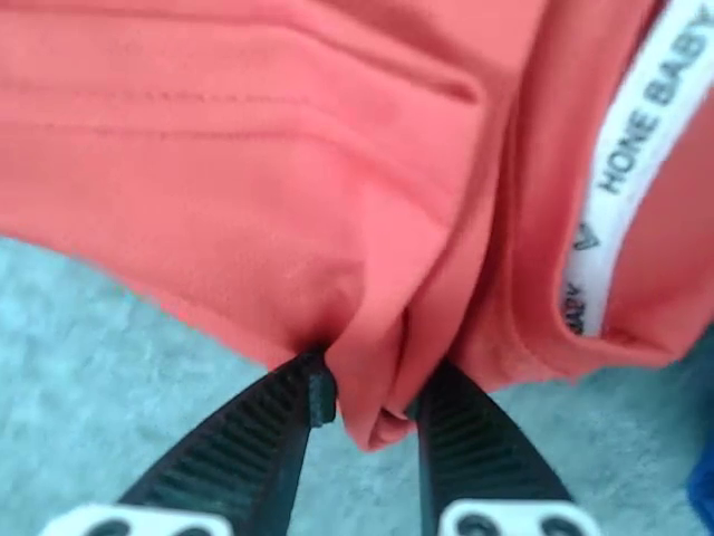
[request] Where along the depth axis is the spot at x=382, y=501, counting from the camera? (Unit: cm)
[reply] roughly 15.2 cm
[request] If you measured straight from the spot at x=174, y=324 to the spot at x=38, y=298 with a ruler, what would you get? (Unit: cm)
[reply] roughly 3.5 cm
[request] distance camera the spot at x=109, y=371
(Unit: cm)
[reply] roughly 13.5 cm
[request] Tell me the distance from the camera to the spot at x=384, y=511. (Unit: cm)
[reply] roughly 15.4 cm
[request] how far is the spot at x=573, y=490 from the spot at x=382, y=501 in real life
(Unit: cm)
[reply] roughly 5.5 cm
